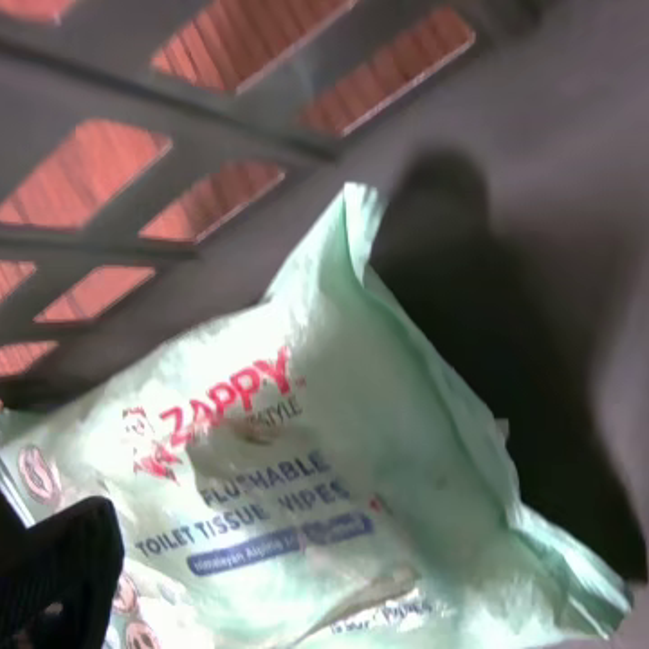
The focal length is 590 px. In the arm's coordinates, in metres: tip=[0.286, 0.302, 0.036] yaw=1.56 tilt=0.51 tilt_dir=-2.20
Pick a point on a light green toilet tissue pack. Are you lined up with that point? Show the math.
Light green toilet tissue pack: pixel (287, 447)
Where the gripper would land: (398, 524)
Gap right in the image ≈ -0.018 m
Gap up in the image ≈ 0.012 m
Image right, in the arm's axes = (cos(yaw), sin(yaw)) = (cos(1.56), sin(1.56)) = (0.011, 1.000)
Image up, in the arm's axes = (-sin(yaw), cos(yaw)) = (-1.000, 0.011)
Move = gap right · image right + gap up · image up = -0.018 · (0.011, 1.000) + 0.012 · (-1.000, 0.011) = (-0.012, -0.018) m
Goal = tip + move = (0.286, 0.302) + (-0.012, -0.018) = (0.274, 0.284) m
Distance to move = √((-0.012)² + (-0.018)²) = 0.022 m
Lined up (within 0.02 m)? 0.022 ≥ 0.02, so no
